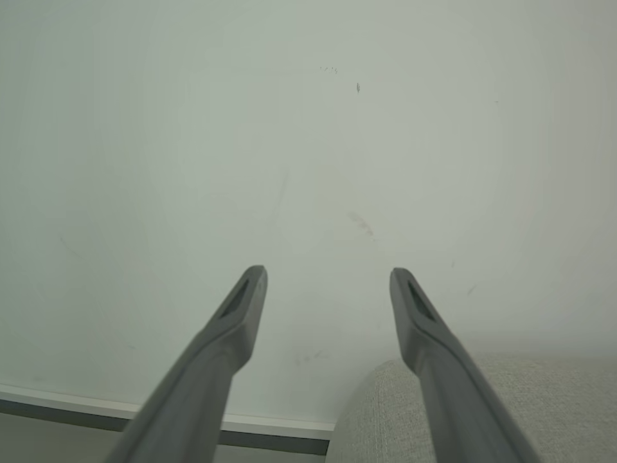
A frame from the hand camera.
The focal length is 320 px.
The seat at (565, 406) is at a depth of 8.5 inches.
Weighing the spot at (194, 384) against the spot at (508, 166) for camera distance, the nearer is the spot at (194, 384).
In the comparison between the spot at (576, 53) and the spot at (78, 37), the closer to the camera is the spot at (576, 53).
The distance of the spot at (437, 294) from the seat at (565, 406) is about 8.2 inches.
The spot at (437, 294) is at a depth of 16.4 inches.
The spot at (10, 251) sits 18.8 inches from the camera.
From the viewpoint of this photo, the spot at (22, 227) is 18.2 inches away.
